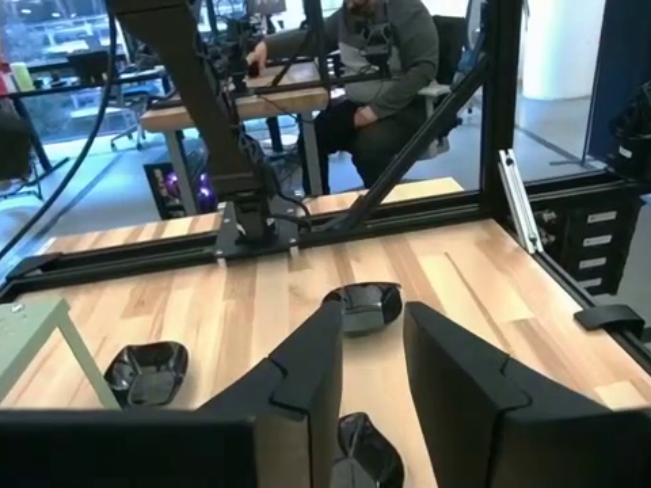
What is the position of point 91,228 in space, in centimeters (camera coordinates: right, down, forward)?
(-171.7, -11.3, 324.7)

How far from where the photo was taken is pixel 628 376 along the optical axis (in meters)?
0.383

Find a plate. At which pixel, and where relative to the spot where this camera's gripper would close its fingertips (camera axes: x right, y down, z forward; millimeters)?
[366,454], offset (19, 139, 219)

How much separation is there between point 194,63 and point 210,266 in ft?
1.007

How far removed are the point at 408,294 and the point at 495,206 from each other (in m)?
0.237

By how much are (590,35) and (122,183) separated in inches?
174.95

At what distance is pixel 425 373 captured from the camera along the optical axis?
0.286 ft

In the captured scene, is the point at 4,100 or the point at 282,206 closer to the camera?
the point at 282,206

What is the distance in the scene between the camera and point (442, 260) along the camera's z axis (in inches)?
23.29

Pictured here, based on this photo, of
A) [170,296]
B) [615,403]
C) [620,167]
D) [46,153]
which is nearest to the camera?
[615,403]

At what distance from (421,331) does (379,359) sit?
0.370 metres

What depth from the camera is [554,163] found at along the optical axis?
3.080 metres

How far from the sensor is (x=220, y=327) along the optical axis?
52.5cm

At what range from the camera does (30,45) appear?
4.238 m

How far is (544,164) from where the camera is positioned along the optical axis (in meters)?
3.077

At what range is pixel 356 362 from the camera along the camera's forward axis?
1.458ft

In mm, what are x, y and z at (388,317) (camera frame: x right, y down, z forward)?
(69, 80, 476)

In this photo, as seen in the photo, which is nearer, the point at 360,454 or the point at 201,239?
the point at 360,454
